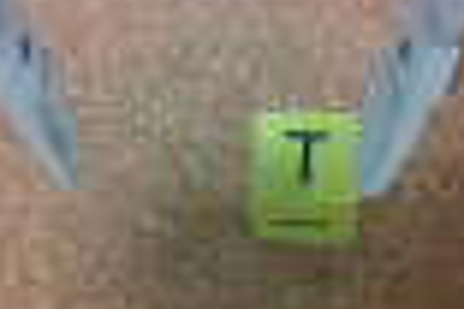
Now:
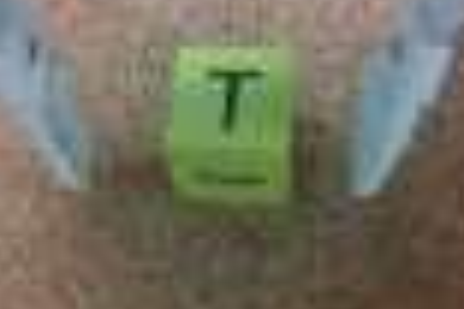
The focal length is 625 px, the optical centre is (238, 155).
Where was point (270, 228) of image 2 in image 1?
[335, 264]
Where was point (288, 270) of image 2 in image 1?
[352, 301]
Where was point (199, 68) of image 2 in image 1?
[276, 128]
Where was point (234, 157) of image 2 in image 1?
[310, 205]
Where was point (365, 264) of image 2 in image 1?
[419, 296]
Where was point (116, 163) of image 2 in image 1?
[197, 206]
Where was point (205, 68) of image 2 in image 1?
[281, 128]
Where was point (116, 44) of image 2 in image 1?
[190, 100]
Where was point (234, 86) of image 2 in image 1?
[308, 145]
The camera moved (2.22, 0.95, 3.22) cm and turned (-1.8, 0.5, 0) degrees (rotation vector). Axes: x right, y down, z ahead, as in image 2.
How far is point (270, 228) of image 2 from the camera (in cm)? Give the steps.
Match in image 1: (335, 264)
Lens distortion: small
Corrected for the turn = (335, 264) rotated by (1.8, -0.5, 0) degrees = (329, 244)
Shift in x = 329 - 270 = 59 px
Pixels from centre = 329 - 238 = 91 px
Depth = (focal length * move right - pixels from centre * move ahead) / shift = (625 * 2.22 - 91 * 3.22) / 59 = (1387.5 - 293.02) / 59 = 1094.48 / 59 = 18.6 cm
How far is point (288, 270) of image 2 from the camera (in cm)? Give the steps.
Match in image 1: (352, 301)
Lens distortion: small
Corrected for the turn = (352, 301) rotated by (1.8, -0.5, 0) degrees = (346, 280)
Shift in x = 346 - 288 = 58 px
Pixels from centre = 346 - 238 = 108 px
Depth = (focal length * move right - pixels from centre * move ahead) / shift = (625 * 2.22 - 108 * 3.22) / 58 = (1387.5 - 347.76) / 58 = 1039.74 / 58 = 17.9 cm
